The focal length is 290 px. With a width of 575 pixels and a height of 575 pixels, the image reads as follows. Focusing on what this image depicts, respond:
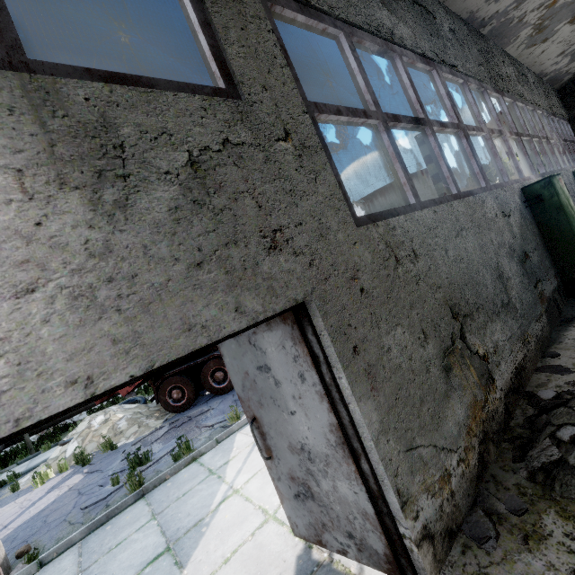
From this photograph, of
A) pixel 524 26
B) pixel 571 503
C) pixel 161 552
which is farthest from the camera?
pixel 524 26

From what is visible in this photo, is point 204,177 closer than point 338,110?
Yes

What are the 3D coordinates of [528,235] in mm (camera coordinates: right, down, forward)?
(4608, -987, 5492)

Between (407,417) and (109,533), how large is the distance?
5210mm

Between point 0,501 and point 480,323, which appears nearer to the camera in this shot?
point 480,323

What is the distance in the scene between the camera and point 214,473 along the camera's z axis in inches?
197

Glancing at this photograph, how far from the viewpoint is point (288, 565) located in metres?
2.74

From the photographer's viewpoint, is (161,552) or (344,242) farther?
(161,552)

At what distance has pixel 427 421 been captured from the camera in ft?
7.97

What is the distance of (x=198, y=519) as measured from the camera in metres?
3.96

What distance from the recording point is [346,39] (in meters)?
3.46

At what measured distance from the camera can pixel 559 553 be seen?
6.28ft

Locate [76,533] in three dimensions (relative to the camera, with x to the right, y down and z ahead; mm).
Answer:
(-3401, 3966, 4641)

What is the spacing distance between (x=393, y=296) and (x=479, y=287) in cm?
183

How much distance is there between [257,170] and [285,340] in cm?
131

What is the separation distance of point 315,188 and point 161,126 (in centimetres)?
120

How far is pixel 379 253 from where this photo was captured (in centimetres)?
266

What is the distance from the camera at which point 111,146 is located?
1546 millimetres

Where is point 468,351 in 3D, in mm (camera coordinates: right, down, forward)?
(1960, 696, 3113)

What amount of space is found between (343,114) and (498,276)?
3.15m

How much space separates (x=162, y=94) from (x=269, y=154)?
0.78 m

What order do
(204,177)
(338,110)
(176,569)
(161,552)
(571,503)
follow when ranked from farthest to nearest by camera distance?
(161,552) > (176,569) > (338,110) > (571,503) > (204,177)

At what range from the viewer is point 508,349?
369 cm
